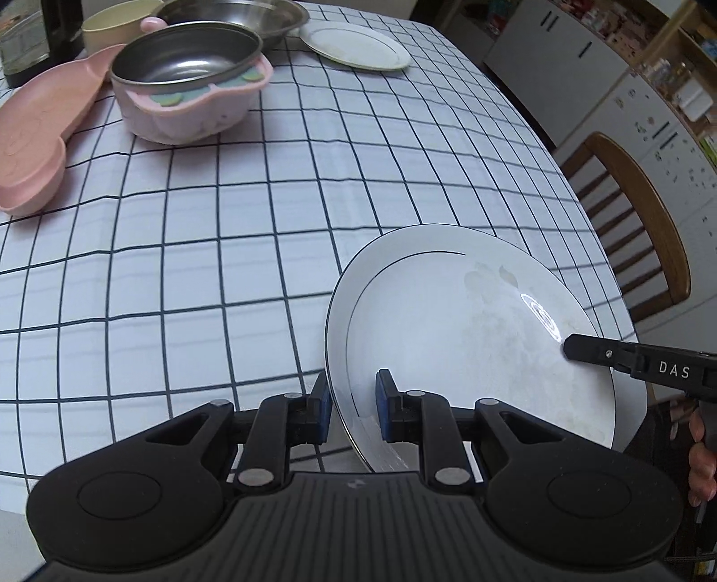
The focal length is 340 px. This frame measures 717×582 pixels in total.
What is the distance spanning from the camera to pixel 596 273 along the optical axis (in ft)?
1.04

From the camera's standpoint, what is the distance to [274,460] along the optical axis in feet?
0.22

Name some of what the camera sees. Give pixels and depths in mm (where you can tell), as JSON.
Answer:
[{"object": "big plate", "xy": [466, 340], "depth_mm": 195}, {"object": "pink bowl", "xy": [188, 96], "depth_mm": 160}, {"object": "cream cup", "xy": [117, 24]}, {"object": "small plate", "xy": [353, 45], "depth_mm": 355}, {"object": "pink tray", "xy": [32, 148]}, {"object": "checked table", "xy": [223, 233], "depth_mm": 202}]

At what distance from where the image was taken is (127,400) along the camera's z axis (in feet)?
0.48

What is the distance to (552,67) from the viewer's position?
4.859 ft

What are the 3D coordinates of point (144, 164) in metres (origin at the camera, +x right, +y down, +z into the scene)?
(-0.160, -0.103, 0.204)

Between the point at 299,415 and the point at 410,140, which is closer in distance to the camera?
the point at 299,415

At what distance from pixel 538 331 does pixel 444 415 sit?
0.16 meters

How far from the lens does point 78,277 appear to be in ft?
0.52

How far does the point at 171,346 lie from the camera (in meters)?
0.17

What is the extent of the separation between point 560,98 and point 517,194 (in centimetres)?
200.8

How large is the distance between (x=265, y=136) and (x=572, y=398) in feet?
1.01

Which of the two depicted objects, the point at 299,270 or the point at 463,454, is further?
the point at 299,270

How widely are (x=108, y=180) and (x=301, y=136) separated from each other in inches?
6.41

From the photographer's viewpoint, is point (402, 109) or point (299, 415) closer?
point (299, 415)

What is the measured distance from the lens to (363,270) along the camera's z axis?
175 millimetres

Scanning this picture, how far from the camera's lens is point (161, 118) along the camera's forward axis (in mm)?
162

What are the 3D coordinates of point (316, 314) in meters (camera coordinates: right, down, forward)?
(-0.023, 0.009, 0.199)
